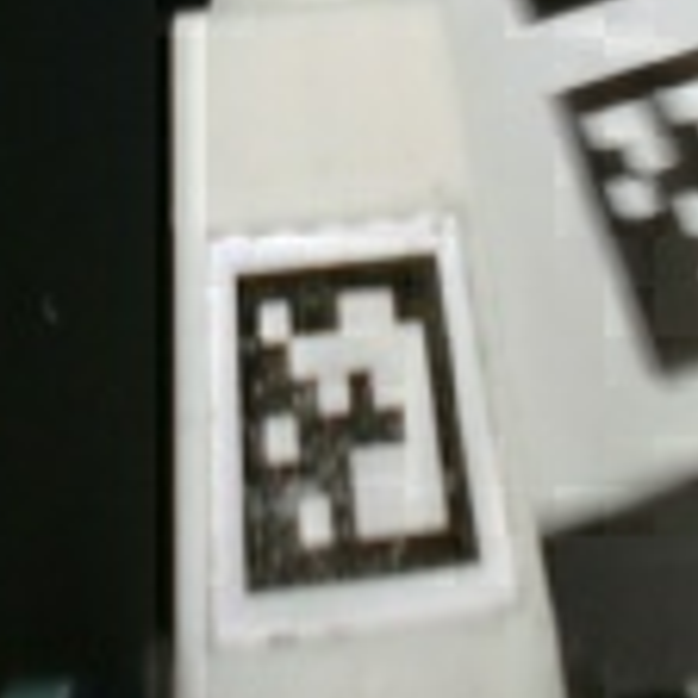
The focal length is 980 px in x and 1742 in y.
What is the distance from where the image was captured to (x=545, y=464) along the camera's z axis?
179mm

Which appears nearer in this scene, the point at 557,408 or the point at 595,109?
the point at 557,408

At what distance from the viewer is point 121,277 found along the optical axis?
190 millimetres

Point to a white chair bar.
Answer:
[358,352]

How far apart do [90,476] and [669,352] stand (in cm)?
10.9

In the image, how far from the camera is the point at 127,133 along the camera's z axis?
8.08 inches

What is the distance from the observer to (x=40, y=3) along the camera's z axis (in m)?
0.22

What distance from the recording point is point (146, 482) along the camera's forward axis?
17.3 centimetres

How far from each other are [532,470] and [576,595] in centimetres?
1.5

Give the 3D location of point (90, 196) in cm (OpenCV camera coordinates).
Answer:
(-5.3, -1.7, 19.8)

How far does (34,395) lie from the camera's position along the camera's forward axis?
179mm

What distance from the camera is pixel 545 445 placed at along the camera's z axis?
181 millimetres

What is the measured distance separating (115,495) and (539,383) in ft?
0.26

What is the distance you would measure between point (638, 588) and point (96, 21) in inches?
5.22

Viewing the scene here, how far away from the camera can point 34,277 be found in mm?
189

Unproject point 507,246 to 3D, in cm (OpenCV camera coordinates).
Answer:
(3.2, -1.2, 19.8)
